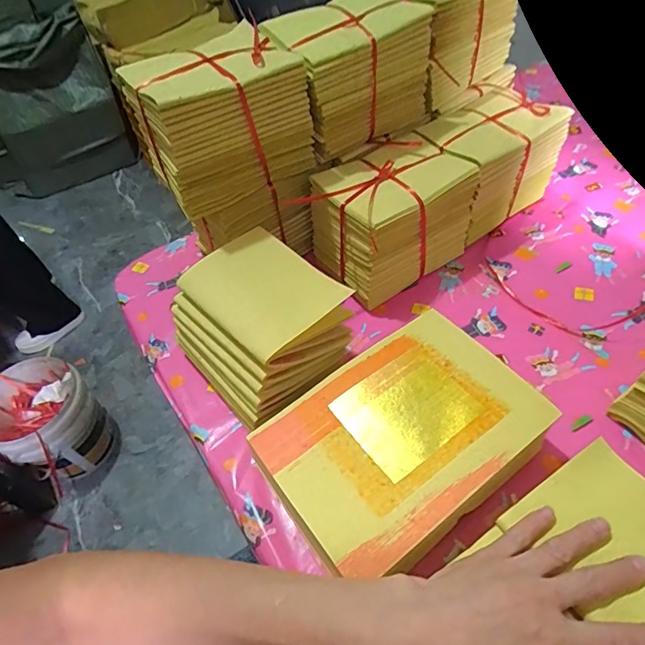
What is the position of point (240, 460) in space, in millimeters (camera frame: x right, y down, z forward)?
(-82, 139, 451)

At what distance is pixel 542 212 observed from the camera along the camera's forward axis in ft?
2.106

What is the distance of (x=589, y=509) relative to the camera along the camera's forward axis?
0.342 metres

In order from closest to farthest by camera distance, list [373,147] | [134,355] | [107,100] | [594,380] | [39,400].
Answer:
[594,380]
[373,147]
[39,400]
[134,355]
[107,100]

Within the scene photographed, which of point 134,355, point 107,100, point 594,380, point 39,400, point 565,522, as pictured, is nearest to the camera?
point 565,522

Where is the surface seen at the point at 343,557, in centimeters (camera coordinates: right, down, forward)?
(1.5, 17.2, 32.8)

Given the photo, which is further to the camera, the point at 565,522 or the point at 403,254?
the point at 403,254

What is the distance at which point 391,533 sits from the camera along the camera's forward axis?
33.6cm

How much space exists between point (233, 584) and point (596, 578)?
23.5cm

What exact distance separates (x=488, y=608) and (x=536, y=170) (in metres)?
0.518

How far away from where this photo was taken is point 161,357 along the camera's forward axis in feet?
1.787

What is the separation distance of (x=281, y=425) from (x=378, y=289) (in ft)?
0.716

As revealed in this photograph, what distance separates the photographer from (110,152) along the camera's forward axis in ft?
6.801

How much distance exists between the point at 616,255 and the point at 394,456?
0.427m

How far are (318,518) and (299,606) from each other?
3.00 inches

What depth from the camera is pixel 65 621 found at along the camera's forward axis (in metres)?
0.263

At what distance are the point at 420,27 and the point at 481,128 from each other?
139 millimetres

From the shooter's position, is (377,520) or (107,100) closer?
(377,520)

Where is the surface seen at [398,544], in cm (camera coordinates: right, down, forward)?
(5.7, 16.4, 33.3)

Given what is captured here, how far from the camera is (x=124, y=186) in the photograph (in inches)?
84.48

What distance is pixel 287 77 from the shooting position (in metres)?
0.443

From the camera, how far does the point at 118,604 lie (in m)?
0.273

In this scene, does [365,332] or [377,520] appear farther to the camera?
[365,332]
